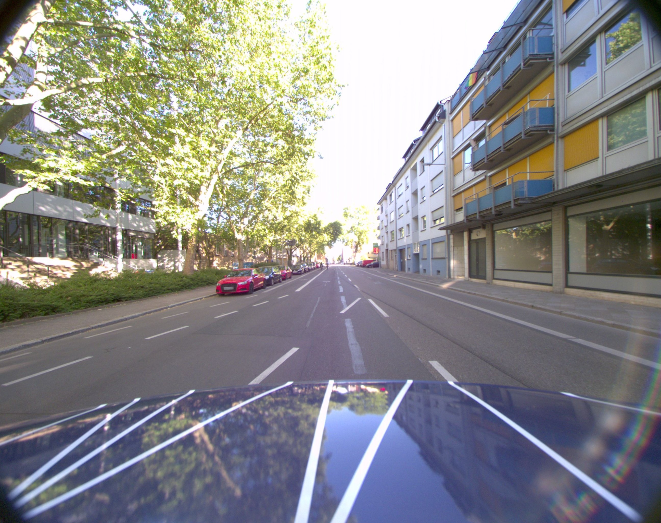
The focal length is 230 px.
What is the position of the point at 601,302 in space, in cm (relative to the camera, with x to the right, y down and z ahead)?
(888, 127, 763)

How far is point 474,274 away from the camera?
14632mm

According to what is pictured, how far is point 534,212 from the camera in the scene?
392 inches

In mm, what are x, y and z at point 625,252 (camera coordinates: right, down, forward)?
(16100, -632, 12714)

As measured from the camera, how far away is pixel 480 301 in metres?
9.56

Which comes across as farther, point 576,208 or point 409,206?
point 409,206

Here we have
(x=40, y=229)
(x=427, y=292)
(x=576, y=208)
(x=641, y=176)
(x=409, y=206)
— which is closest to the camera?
(x=641, y=176)

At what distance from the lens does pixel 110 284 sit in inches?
411

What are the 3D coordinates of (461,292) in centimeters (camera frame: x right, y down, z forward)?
(658, 141, 1181)

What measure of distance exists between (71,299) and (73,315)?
24.7 inches

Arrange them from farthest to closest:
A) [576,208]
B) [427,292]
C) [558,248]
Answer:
[427,292], [558,248], [576,208]

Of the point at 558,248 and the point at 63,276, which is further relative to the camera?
the point at 63,276

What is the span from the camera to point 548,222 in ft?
31.4

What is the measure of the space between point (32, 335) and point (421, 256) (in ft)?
79.9

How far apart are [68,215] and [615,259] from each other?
37577 mm

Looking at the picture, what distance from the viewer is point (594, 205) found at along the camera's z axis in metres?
7.85

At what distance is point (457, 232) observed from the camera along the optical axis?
1636 centimetres

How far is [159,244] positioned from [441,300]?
4772cm

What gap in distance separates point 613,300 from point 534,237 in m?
6.42

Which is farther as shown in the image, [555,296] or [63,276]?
[63,276]

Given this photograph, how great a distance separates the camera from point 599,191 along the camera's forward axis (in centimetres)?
688

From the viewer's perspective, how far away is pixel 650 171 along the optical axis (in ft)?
18.3

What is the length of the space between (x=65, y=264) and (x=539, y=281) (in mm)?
25944
